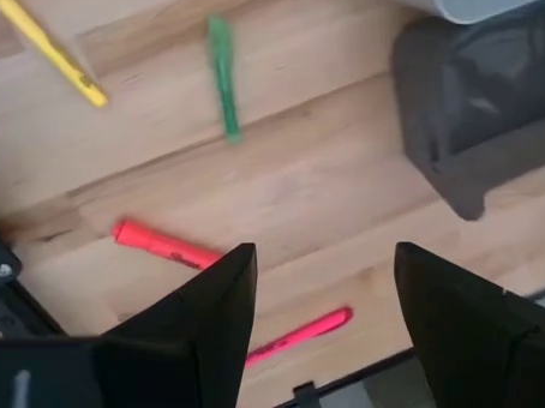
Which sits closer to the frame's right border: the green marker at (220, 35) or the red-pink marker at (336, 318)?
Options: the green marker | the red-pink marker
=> the red-pink marker
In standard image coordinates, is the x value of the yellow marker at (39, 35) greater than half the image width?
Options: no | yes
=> no
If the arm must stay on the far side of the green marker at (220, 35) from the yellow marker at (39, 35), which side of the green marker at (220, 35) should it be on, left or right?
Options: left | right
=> right
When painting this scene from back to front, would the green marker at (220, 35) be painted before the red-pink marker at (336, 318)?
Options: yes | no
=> no
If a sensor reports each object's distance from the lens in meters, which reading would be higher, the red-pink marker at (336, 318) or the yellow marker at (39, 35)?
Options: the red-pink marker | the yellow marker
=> the red-pink marker
